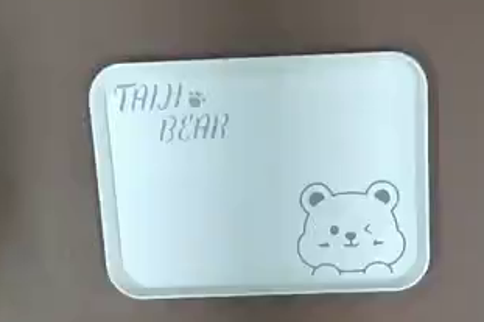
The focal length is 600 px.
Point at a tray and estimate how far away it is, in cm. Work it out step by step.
Pixel: (257, 175)
Edges: (99, 183), (427, 169)
Size in the image = √((427 - 99)² + (183 - 169)²) = 328 px
Physical size ≈ 30.8 cm
Depth = focal length × physical size / size in the image = 600 × 30.8 / 328 = 56.3 cm
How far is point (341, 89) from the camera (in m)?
0.549
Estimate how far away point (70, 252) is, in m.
0.581
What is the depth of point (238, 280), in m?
0.581
